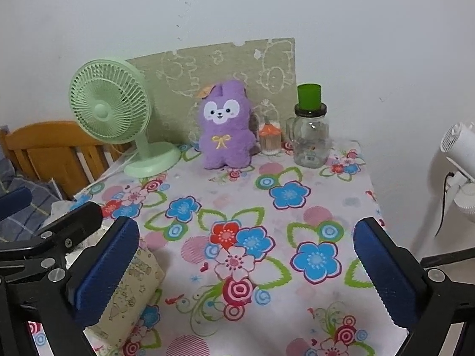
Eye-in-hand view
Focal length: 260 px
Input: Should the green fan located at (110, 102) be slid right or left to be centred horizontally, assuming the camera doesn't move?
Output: Right.
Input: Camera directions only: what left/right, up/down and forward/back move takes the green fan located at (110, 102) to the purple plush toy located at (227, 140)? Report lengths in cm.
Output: Right: 25.2 cm, down: 8.2 cm, forward: 10.6 cm.
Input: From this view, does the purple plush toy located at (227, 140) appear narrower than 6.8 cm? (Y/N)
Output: N.
